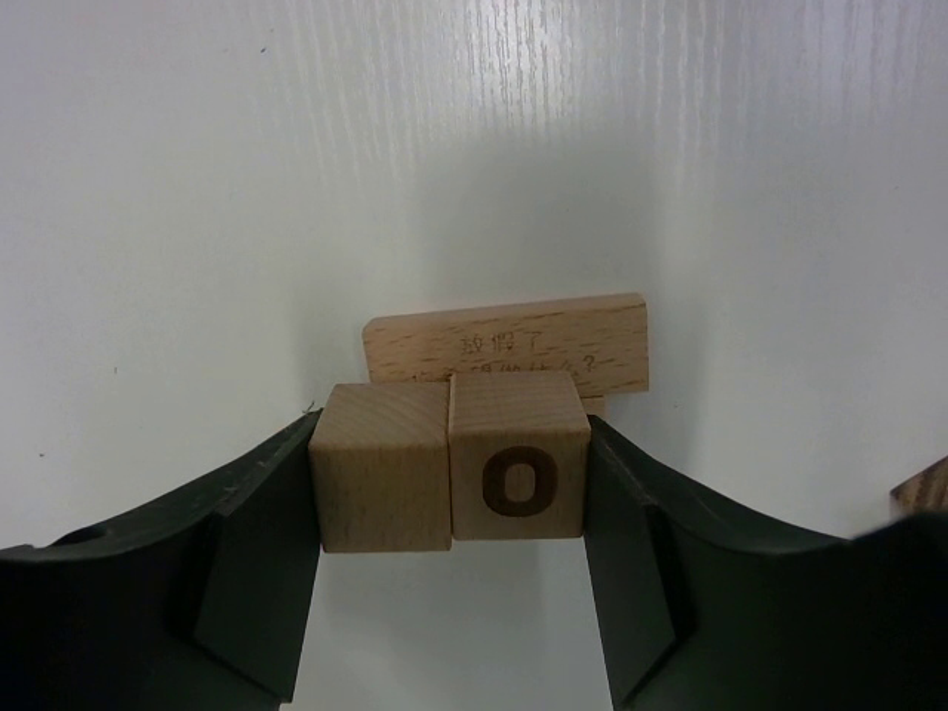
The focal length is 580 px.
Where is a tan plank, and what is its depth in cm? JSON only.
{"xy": [594, 336], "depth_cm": 15.0}
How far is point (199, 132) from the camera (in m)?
0.155
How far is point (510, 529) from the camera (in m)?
0.131
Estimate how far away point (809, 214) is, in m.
0.149
